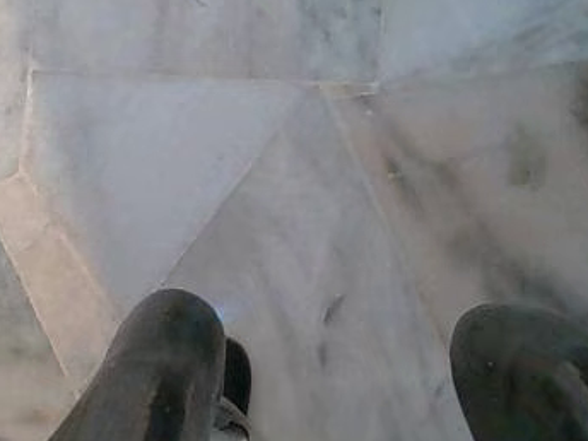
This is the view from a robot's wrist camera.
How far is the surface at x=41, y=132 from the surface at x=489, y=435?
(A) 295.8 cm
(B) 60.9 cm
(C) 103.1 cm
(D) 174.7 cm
B

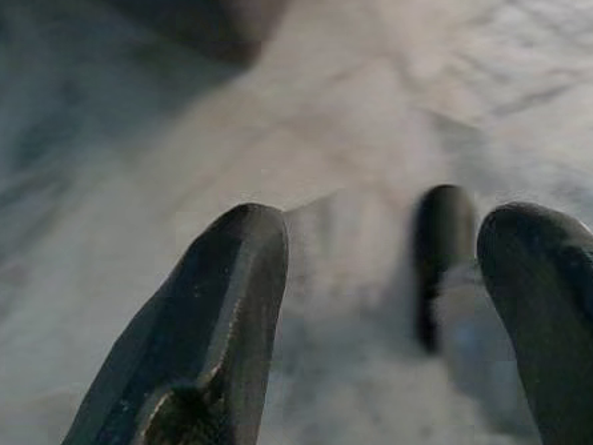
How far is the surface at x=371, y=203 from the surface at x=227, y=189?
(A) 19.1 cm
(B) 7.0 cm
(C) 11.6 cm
A

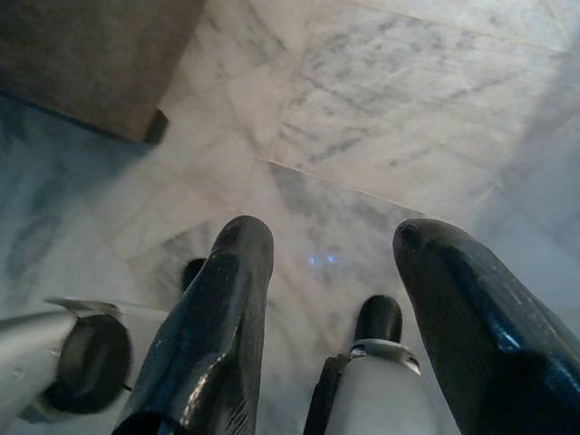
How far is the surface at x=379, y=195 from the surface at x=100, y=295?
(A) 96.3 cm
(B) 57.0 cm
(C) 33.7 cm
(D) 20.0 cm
B

